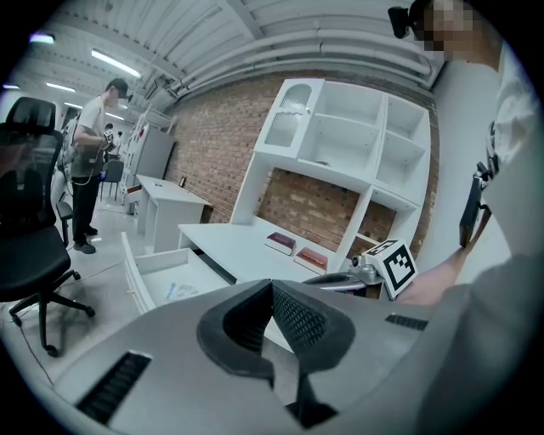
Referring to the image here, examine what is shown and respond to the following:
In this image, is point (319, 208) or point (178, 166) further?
point (178, 166)

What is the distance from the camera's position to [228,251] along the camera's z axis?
20.04 inches

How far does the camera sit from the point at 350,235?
1.944 ft

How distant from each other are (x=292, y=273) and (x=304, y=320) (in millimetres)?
499

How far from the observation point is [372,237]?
2.456 feet

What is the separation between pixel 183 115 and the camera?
6.267 feet

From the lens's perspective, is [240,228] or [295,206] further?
[295,206]

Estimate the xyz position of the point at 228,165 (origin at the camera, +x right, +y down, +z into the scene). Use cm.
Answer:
(-46.3, -55.7, 128.7)

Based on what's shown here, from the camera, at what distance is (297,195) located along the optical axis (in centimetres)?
97.9

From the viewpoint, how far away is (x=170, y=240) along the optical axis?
40.80 inches

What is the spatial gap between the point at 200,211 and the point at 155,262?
2.878 ft

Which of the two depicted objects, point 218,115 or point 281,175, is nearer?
point 281,175

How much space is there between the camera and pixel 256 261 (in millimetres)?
515

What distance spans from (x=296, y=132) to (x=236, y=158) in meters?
0.776

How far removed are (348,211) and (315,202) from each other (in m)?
0.248

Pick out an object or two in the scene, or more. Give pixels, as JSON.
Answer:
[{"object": "drawer", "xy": [140, 279]}]

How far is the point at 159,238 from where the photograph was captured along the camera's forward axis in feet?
3.047

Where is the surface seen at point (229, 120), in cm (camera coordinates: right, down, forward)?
(-52.2, -119.9, 132.6)
